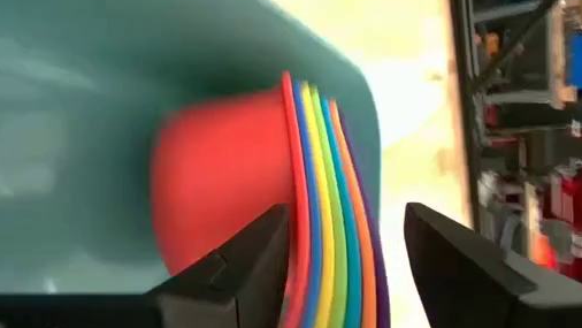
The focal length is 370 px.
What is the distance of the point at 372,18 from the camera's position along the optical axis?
1.189ft

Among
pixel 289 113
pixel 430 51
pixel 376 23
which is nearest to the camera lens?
pixel 289 113

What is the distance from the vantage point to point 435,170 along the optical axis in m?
0.52

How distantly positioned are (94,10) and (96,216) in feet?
0.27

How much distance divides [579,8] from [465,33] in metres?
2.75

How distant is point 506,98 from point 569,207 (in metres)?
1.38

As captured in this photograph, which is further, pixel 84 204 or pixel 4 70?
pixel 84 204

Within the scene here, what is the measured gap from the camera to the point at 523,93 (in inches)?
105.27

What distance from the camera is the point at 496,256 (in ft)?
0.23

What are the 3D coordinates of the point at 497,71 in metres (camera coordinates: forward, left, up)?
(0.602, -0.347, 0.154)

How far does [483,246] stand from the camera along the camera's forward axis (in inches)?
2.92

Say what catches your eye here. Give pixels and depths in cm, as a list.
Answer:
- teal basket [79,73]: 14.9 cm
- red cup [217,188]: 12.9 cm
- measuring cups [320,234]: 10.5 cm

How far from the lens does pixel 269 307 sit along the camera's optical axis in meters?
0.08

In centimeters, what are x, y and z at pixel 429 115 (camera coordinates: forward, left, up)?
(49.8, -18.9, 6.6)

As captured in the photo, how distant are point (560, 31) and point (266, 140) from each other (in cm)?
281.1

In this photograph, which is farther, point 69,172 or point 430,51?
point 430,51

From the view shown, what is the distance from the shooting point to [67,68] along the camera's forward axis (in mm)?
146

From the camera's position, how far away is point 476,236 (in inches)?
3.14
